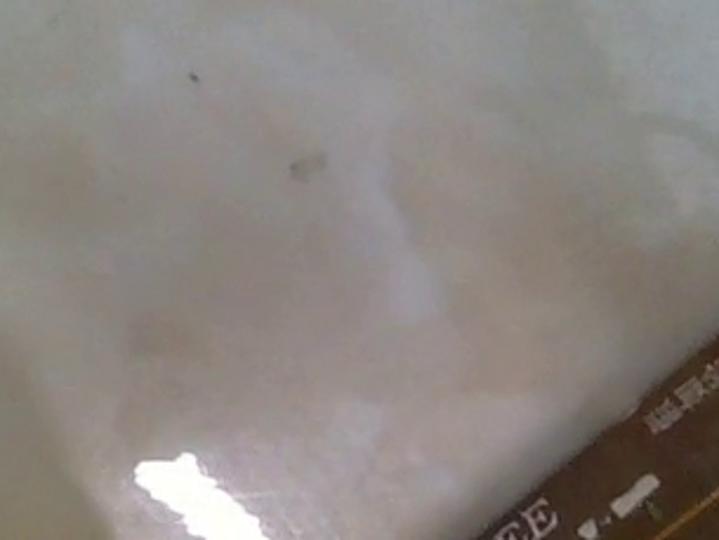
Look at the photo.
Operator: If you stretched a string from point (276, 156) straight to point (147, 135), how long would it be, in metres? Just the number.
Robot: 0.01
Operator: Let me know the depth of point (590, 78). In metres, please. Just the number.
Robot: 0.07
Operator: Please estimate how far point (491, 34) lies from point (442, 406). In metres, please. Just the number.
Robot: 0.03
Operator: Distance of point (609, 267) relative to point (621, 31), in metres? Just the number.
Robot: 0.02
